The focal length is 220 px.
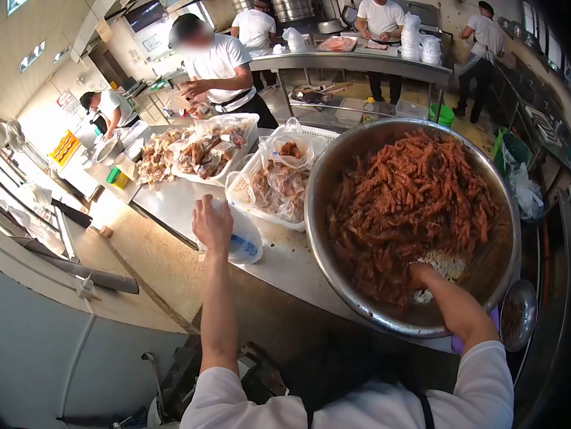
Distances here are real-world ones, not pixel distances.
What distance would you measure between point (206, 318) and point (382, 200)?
22.01 inches

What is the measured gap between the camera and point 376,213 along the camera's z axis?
60.4cm

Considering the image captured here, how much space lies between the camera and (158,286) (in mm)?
1761

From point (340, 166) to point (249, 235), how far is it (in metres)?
0.368

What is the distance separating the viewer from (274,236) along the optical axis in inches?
31.37

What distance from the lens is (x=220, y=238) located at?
46.6cm

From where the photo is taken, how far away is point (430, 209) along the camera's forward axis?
1.761 feet

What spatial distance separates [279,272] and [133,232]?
2.331m

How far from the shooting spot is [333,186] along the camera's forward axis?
2.219 ft

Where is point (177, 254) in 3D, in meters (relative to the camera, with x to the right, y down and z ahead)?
(-1.016, 0.388, 1.877)

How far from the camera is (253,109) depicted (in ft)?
4.150

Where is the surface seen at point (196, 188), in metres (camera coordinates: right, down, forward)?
(-0.459, -0.132, 1.063)

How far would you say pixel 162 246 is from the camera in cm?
196.5

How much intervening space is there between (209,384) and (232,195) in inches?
23.77

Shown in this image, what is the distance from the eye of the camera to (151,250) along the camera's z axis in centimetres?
198.6

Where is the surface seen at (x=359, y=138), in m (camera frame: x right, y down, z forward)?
(0.257, -0.253, 0.687)
